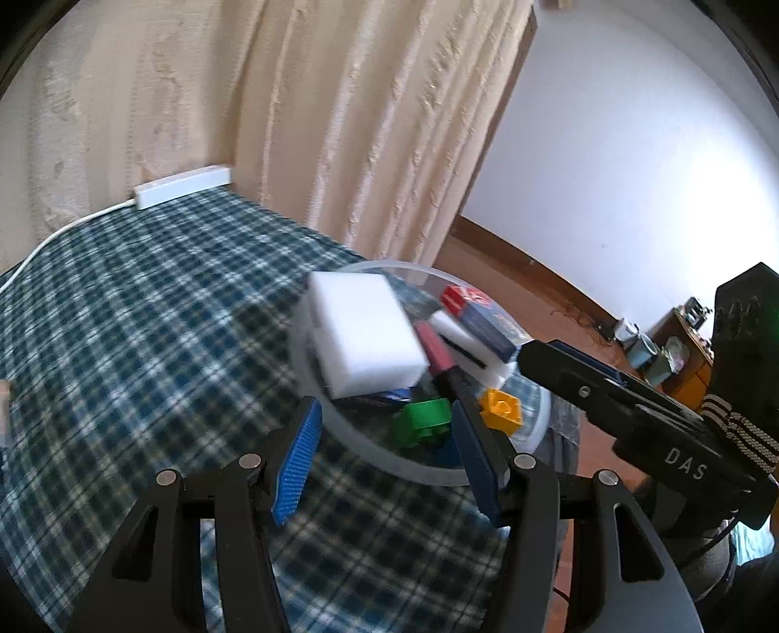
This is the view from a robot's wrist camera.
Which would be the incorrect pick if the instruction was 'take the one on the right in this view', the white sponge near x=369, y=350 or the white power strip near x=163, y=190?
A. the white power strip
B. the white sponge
A.
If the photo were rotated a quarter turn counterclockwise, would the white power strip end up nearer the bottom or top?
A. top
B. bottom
B.
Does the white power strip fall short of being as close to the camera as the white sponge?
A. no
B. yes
B.
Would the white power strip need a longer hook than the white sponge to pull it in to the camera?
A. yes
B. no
A.
